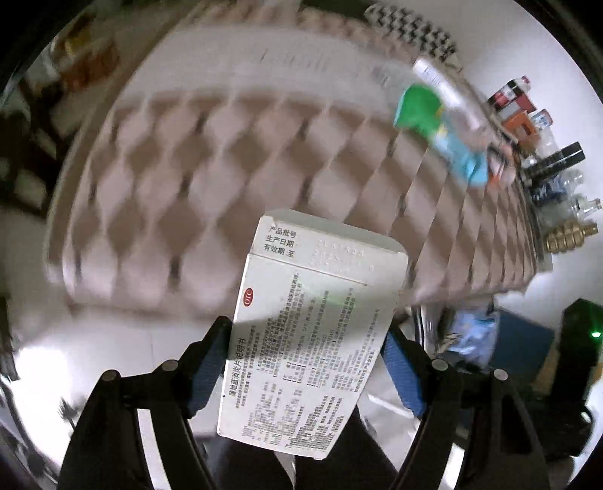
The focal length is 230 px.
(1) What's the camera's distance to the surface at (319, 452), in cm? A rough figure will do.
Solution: 10 cm, roughly.
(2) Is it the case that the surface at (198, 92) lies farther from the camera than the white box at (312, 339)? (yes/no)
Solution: yes
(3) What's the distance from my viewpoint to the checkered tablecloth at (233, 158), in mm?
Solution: Its depth is about 205 mm.
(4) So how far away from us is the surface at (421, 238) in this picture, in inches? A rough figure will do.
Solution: Its depth is about 10 in.
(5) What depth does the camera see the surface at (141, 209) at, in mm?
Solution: 173 mm.
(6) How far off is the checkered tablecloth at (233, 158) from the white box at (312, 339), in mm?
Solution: About 186 mm apart.
